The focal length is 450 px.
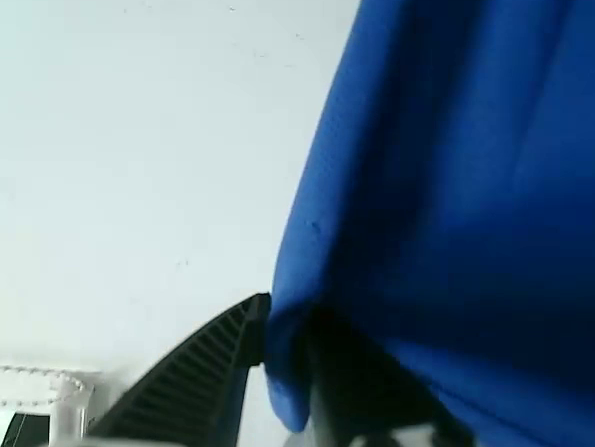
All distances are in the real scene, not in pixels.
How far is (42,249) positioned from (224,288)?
16.7 cm

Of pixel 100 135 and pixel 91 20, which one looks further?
pixel 100 135

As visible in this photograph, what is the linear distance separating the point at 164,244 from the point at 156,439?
35.5cm

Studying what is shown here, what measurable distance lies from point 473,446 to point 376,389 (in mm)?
22

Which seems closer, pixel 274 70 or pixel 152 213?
pixel 274 70

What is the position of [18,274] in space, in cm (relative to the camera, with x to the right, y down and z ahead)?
(-25.8, 4.7, 42.1)

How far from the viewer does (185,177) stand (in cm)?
38.9

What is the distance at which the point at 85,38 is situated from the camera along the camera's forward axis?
32.8 cm

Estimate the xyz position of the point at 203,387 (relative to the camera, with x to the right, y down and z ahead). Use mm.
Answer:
(-19, 34, 93)

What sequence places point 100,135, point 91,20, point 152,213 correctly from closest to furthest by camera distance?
point 91,20 < point 100,135 < point 152,213

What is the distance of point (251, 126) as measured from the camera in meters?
0.373

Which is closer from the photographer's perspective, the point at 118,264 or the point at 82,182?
the point at 82,182

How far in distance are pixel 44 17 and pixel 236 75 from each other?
0.451ft

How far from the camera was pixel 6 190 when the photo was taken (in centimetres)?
38.0

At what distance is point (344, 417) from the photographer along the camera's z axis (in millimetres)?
85

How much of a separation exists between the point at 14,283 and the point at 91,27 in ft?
0.818

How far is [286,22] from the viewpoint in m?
0.336

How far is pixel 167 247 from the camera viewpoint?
0.420 metres

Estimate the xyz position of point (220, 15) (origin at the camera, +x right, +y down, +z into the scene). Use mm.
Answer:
(-55, -150, 328)

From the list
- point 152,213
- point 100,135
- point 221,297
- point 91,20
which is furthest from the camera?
point 221,297

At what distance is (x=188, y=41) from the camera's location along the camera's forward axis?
13.18 inches

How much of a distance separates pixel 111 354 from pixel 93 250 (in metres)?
0.127

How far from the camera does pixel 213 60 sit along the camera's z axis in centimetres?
34.4
